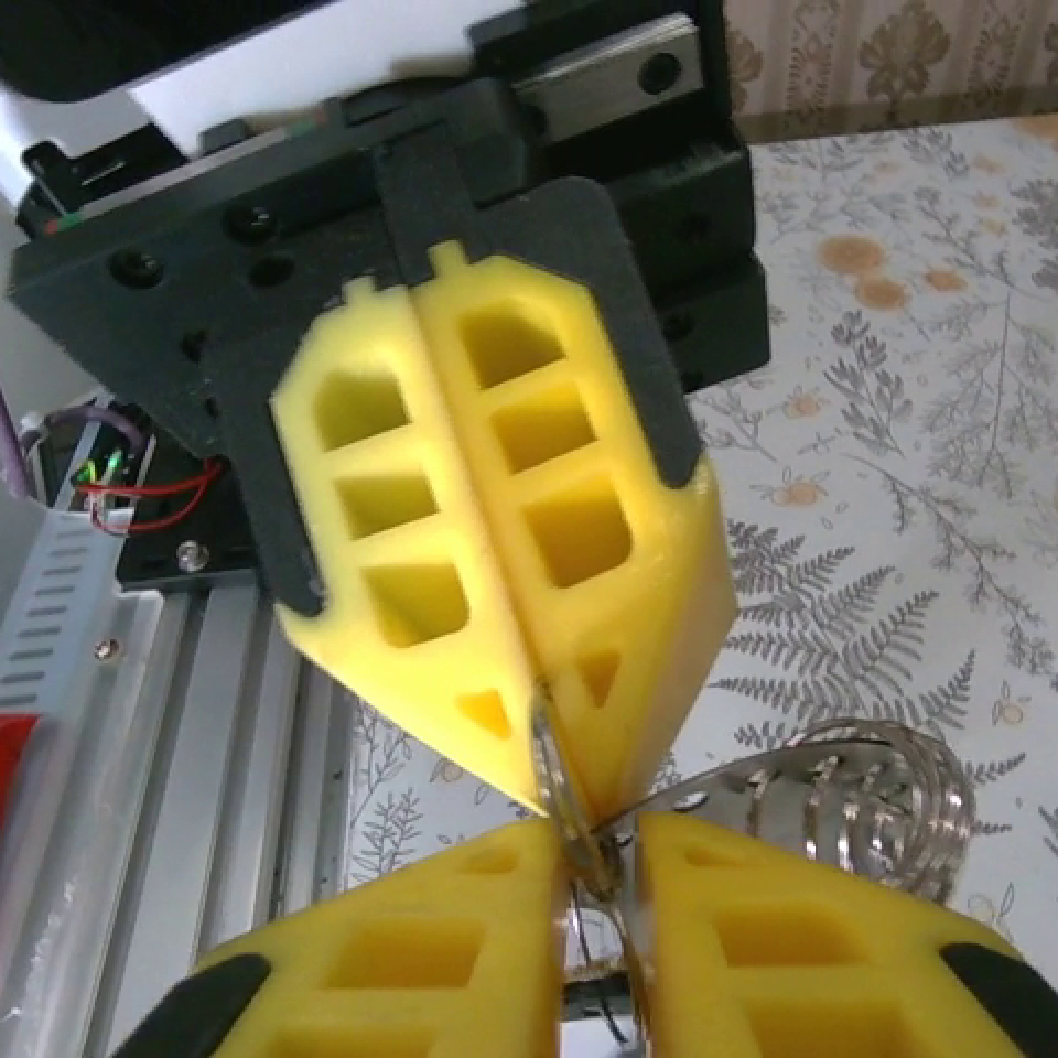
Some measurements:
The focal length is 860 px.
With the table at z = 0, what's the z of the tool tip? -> 19.5 cm
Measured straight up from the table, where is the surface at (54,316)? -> 22.5 cm
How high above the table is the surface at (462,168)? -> 23.8 cm
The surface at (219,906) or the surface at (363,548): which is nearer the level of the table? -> the surface at (219,906)
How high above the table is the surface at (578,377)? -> 22.7 cm
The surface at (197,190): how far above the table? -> 23.6 cm
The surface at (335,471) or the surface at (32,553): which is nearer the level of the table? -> the surface at (32,553)
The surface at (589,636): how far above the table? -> 21.3 cm
